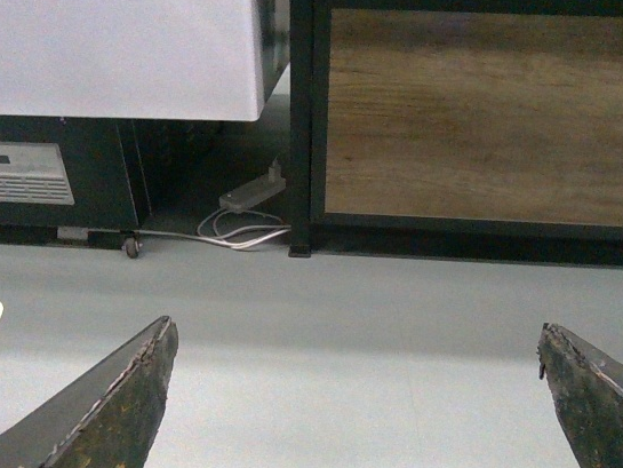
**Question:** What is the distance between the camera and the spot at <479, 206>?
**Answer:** roughly 95.5 cm

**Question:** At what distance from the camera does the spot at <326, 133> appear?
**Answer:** roughly 90.3 cm

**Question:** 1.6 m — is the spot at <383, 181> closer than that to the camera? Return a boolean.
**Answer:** true

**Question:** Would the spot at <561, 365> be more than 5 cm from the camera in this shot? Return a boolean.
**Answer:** true

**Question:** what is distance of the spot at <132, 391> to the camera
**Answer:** roughly 7.9 cm

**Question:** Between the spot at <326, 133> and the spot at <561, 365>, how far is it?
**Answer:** roughly 84.3 cm

